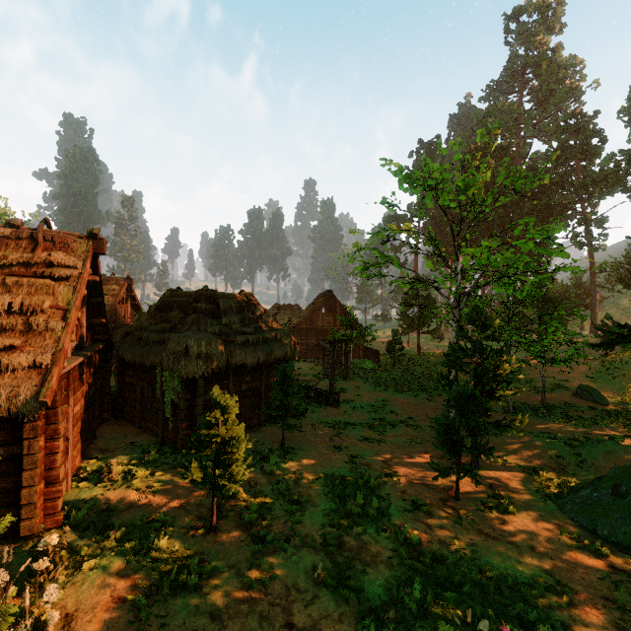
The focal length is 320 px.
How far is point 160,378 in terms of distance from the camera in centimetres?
1359

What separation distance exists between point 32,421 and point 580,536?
1409 centimetres

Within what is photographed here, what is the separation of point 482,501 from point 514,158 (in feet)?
173

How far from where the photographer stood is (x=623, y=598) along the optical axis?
21.6ft

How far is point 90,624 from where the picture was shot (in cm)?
574

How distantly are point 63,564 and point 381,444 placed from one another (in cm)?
1133

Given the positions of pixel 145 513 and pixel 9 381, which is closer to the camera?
pixel 9 381

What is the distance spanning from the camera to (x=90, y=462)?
10938 millimetres

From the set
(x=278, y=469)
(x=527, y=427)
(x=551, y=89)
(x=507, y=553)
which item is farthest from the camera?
(x=551, y=89)

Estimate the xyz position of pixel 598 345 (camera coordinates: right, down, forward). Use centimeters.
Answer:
(1522, 161, 1694)

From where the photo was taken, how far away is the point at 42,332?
8156 mm

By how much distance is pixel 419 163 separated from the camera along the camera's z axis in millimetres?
60438

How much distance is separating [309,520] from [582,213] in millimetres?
51248

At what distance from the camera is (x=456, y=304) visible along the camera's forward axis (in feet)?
55.9

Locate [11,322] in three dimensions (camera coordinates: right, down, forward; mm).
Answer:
(-7607, 185, 7891)

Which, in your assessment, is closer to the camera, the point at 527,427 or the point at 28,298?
the point at 28,298

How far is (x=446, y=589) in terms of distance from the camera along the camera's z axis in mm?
6648

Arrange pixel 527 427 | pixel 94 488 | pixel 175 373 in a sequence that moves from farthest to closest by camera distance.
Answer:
pixel 527 427
pixel 175 373
pixel 94 488

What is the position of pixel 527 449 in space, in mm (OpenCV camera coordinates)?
(8960, 5634, 13305)

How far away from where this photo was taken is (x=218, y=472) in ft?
25.5

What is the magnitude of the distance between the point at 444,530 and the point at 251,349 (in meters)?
9.61

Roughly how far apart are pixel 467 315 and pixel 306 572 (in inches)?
397

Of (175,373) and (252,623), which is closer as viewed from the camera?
(252,623)
